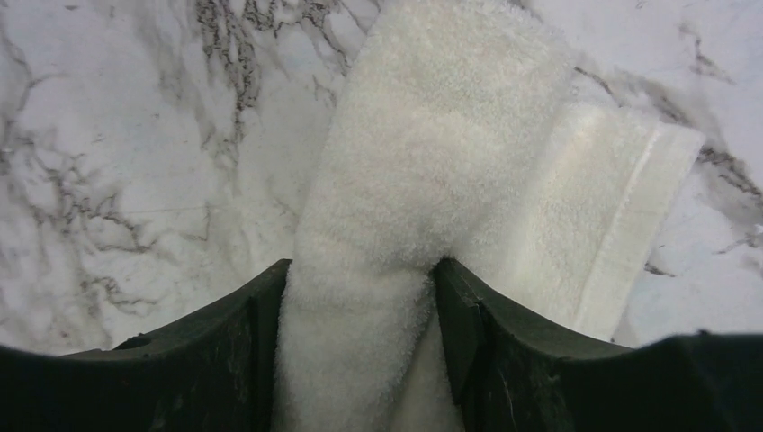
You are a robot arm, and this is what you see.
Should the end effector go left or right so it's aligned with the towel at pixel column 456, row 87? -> Right.
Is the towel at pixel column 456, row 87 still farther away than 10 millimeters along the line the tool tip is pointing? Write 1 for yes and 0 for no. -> 1
